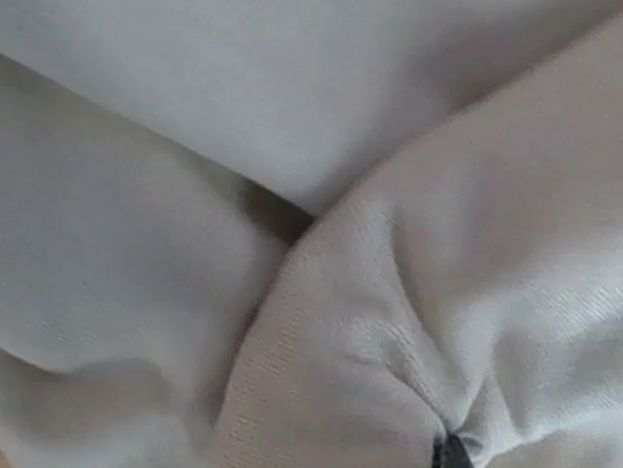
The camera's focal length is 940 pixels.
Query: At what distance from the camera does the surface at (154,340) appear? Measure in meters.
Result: 0.140 m.
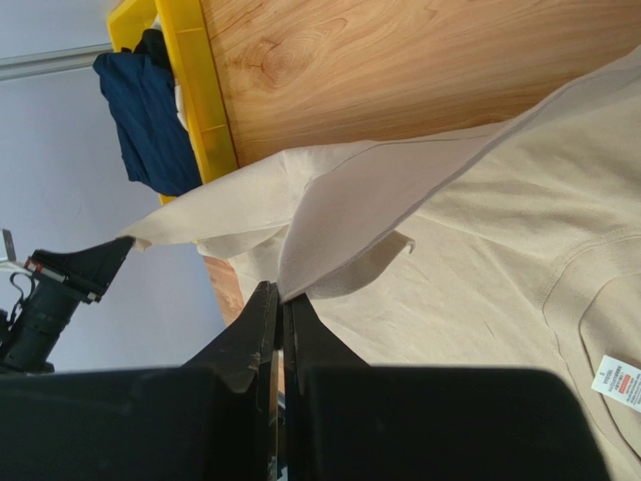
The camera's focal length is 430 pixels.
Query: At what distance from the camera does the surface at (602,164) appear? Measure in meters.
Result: 0.259 m.
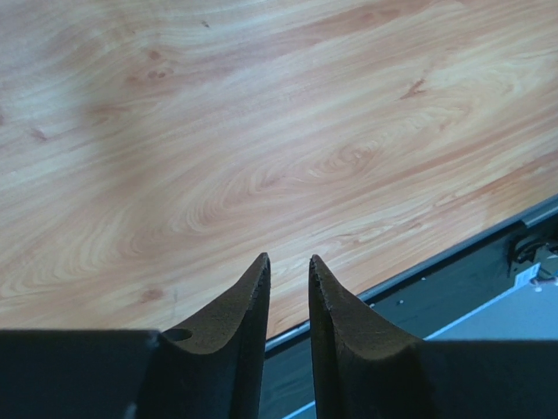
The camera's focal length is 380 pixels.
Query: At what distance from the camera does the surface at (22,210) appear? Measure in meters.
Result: 0.231 m.
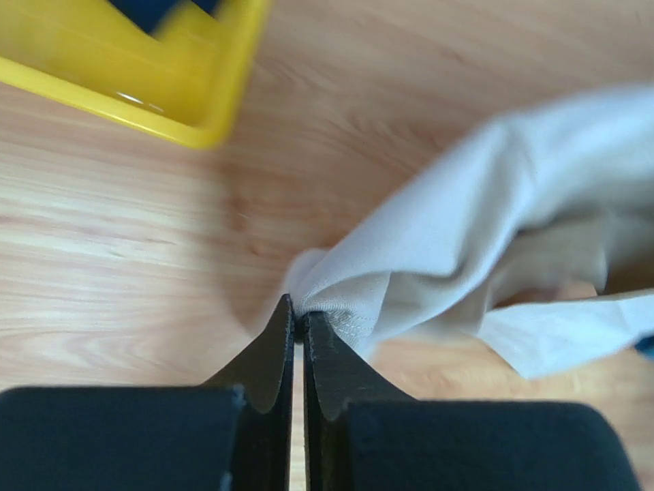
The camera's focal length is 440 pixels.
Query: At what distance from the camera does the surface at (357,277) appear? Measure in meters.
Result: 0.160 m.
